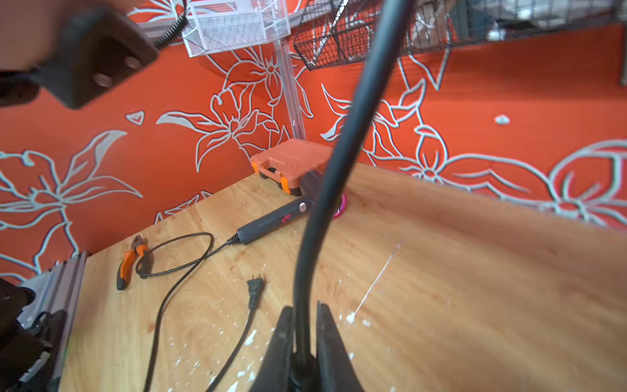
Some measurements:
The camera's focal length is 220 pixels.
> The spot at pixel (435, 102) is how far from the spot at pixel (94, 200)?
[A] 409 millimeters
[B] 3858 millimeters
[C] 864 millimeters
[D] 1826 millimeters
[C] 864 millimeters
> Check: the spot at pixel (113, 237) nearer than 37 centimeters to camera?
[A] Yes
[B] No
[B] No
